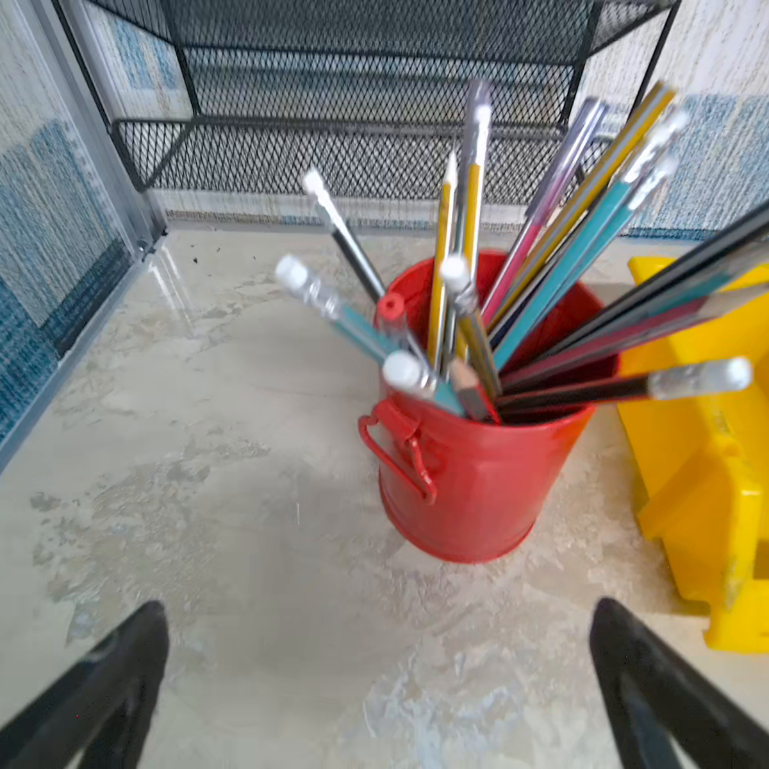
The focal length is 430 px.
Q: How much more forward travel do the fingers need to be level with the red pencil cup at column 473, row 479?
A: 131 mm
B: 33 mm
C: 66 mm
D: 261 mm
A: C
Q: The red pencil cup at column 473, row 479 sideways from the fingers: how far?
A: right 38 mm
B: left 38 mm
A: A
